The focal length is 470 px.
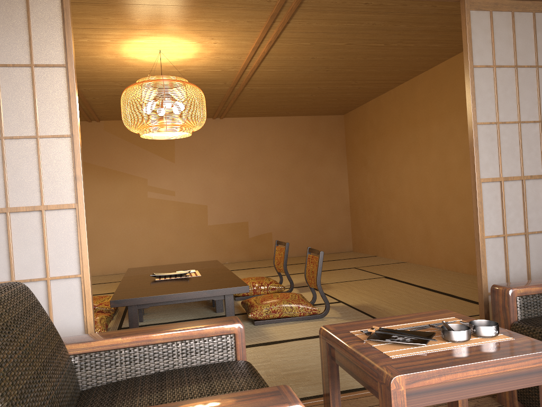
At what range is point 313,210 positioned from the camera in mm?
8442

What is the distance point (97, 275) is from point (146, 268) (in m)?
2.93

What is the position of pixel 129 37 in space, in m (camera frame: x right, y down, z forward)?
(-1.24, -1.54, 4.14)

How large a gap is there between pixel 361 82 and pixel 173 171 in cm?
342

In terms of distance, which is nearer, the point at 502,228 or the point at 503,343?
the point at 503,343

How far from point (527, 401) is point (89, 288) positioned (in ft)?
6.14

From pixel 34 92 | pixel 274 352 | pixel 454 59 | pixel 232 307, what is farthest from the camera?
pixel 454 59

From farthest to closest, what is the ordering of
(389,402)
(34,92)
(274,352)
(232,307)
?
(232,307) → (274,352) → (34,92) → (389,402)

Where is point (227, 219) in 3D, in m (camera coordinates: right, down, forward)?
(-0.74, 0.12, 8.08)

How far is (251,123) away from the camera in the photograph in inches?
322

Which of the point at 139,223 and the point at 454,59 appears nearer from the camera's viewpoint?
the point at 454,59

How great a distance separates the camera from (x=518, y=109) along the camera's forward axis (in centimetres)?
249

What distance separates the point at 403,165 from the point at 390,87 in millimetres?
1121

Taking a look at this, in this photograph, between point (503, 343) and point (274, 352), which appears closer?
point (503, 343)

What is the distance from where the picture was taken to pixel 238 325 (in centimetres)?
171

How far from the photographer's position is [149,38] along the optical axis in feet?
13.7

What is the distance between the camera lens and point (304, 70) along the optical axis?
5536mm

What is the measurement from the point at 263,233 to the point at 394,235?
2.30m

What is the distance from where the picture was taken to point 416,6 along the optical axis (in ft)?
12.7

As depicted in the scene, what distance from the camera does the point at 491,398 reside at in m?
2.13

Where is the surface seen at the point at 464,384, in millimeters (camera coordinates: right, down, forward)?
(513, 453, 1240)

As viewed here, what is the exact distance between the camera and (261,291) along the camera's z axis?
15.8 feet

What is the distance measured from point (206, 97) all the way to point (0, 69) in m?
4.22
